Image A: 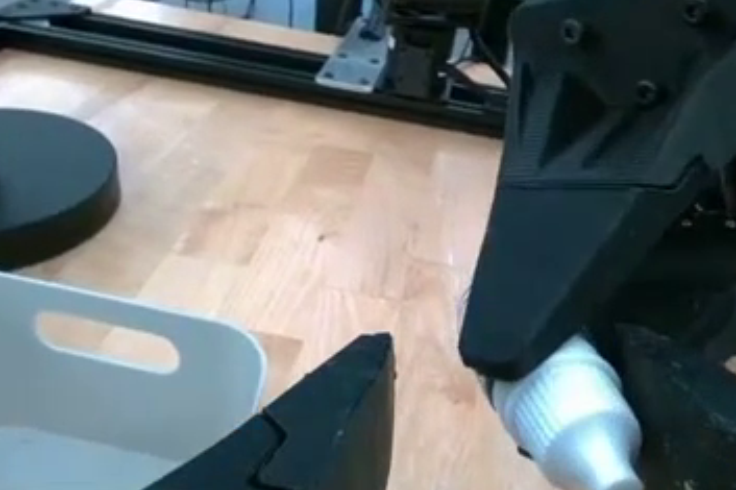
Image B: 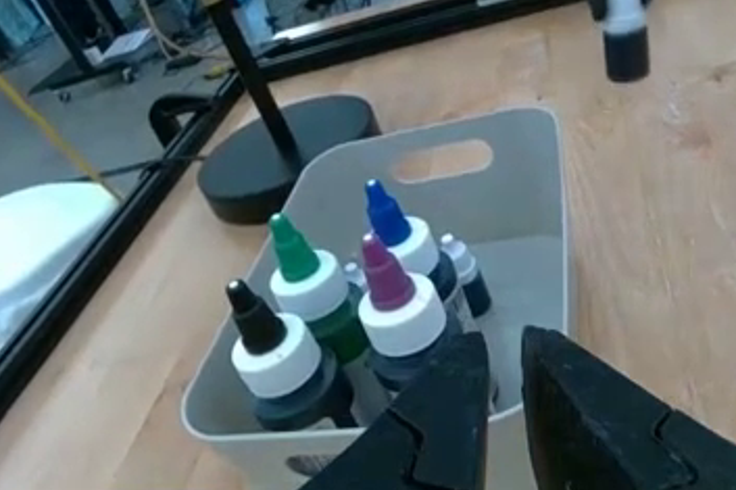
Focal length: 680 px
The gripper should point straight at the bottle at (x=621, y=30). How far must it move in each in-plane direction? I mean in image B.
Slide 67 millimetres right and 37 millimetres up.
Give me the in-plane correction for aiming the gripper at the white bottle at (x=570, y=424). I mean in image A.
The move is 9 millimetres right and 2 millimetres down.
